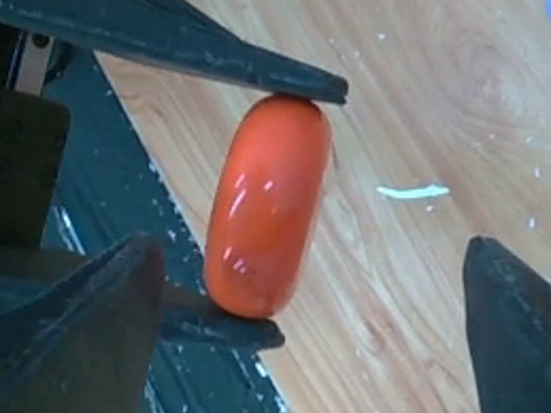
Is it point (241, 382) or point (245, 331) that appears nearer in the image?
point (245, 331)

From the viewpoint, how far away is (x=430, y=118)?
363 mm

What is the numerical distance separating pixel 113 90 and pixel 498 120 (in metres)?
0.22

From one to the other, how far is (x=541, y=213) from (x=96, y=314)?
258 mm

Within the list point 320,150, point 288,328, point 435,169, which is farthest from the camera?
point 288,328

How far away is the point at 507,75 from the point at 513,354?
255 mm

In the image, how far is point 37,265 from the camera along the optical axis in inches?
7.41

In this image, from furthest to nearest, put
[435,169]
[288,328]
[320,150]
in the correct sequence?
1. [288,328]
2. [435,169]
3. [320,150]

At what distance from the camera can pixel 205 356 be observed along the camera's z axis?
0.42 m

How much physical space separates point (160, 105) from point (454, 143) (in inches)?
6.49

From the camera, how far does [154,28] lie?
16.4 cm

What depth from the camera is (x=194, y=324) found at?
0.570 feet

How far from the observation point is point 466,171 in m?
0.35

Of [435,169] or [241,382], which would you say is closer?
[435,169]

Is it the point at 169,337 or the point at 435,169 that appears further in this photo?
the point at 435,169

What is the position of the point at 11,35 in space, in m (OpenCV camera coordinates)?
(-0.066, -0.043, 0.210)

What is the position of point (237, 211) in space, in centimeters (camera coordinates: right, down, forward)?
(-0.7, 0.1, 16.5)

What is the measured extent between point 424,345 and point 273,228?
0.711ft

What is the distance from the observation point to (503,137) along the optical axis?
13.61 inches

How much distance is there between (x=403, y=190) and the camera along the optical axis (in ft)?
1.21

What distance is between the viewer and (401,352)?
36.9 centimetres

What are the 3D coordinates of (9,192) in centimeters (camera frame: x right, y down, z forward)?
(-6.6, -0.4, 21.2)

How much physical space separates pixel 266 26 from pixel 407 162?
103 millimetres
